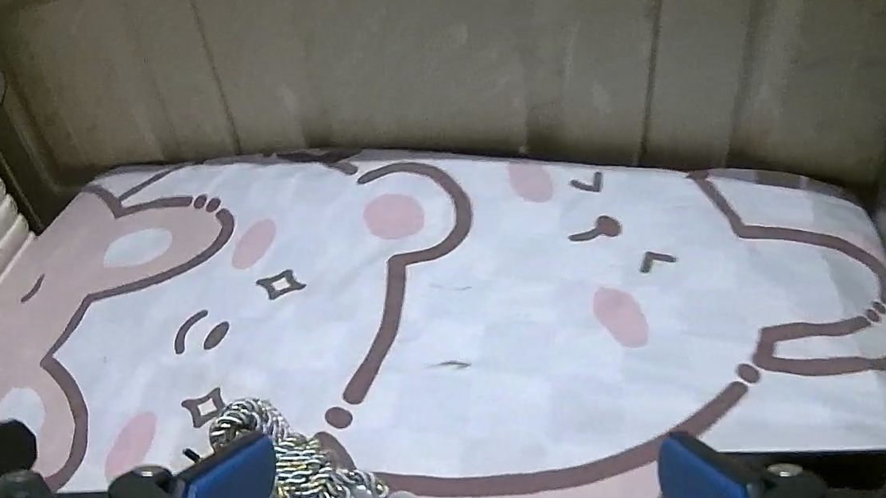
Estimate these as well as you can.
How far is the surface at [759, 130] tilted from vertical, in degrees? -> 0
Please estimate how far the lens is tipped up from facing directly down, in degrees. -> 47
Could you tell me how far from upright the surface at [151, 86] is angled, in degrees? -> 0
